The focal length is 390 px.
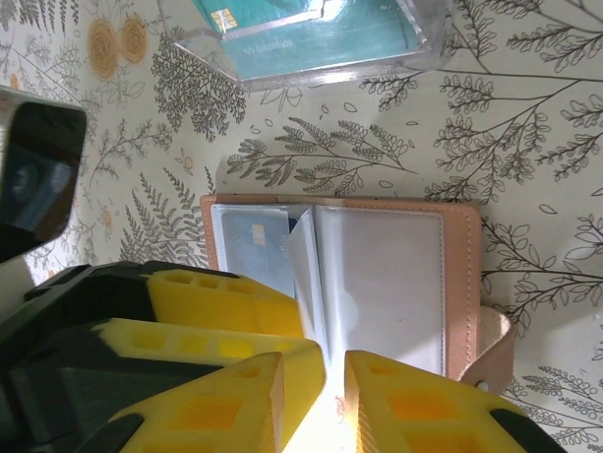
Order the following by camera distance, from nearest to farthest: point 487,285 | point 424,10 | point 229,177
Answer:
point 424,10 → point 487,285 → point 229,177

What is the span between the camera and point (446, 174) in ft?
0.49

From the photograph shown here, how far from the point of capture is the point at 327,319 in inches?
7.28

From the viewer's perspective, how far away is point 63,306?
0.405ft

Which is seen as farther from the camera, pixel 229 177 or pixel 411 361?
pixel 229 177

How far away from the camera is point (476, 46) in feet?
0.43

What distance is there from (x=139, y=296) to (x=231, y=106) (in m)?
0.12

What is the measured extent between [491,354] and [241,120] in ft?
0.53

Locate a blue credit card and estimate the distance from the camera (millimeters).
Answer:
(253, 247), 202 millimeters

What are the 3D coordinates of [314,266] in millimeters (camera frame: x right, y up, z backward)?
(6, -19, -181)

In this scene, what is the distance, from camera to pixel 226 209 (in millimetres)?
212

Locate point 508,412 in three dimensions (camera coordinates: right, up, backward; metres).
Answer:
(0.034, -0.030, -0.061)

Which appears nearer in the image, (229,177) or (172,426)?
(172,426)

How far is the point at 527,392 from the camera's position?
14.7 cm

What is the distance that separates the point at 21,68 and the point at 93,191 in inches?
5.98

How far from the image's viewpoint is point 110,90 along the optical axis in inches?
10.97

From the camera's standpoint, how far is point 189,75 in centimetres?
22.5

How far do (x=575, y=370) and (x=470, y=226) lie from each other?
65 millimetres
